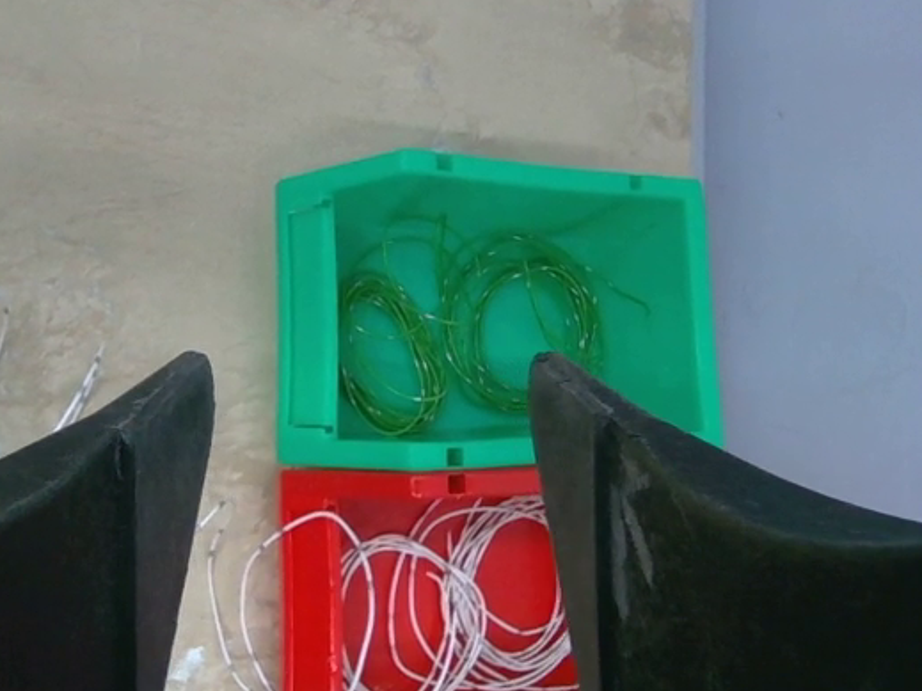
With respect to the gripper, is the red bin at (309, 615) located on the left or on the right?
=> It's left for the red bin at (309, 615).
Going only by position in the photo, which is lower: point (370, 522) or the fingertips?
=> In the photo, point (370, 522) appears lower than the fingertips.
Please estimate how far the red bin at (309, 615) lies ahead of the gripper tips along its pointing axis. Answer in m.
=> The red bin at (309, 615): 0.005 m.
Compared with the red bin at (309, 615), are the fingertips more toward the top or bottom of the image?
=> The fingertips are closer to the top edge than the red bin at (309, 615).
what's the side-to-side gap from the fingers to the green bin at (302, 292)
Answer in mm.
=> 30 mm left, approximately.
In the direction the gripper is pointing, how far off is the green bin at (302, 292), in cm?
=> 11.7 cm or so.
